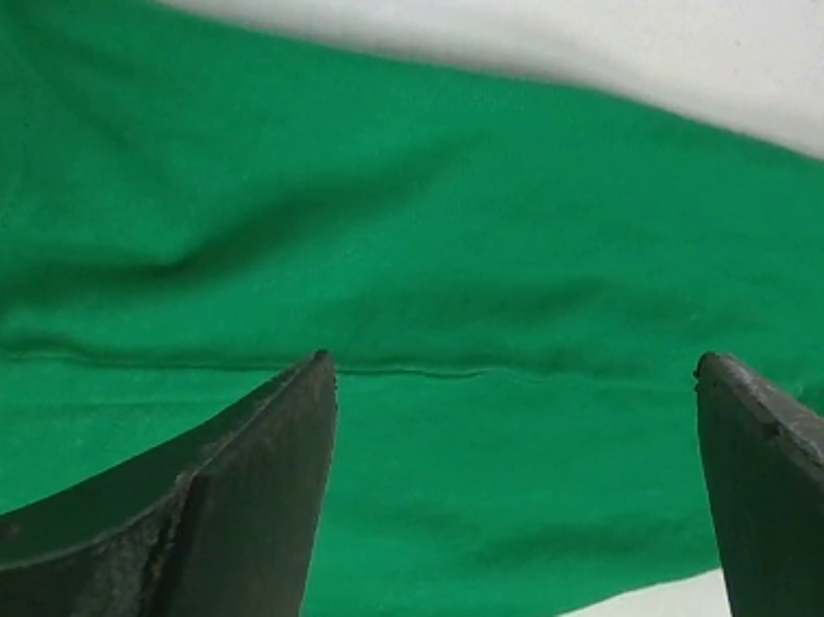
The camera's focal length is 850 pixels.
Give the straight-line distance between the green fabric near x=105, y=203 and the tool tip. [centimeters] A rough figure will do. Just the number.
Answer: 12
